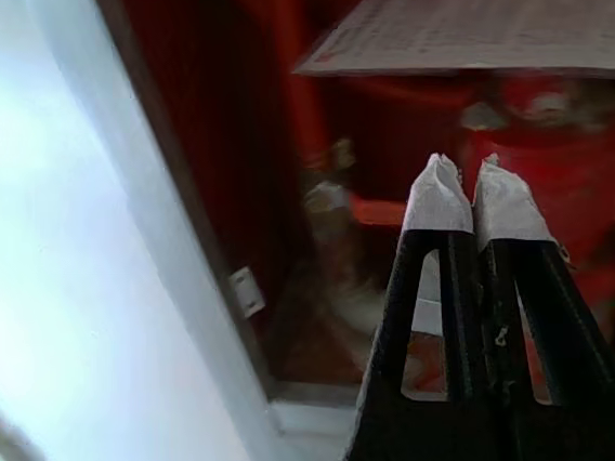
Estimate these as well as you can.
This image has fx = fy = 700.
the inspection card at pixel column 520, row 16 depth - 34.1 centimetres
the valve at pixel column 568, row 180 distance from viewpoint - 37.1 centimetres
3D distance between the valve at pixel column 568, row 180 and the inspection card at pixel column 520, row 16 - 9.4 centimetres
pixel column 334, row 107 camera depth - 48.2 centimetres
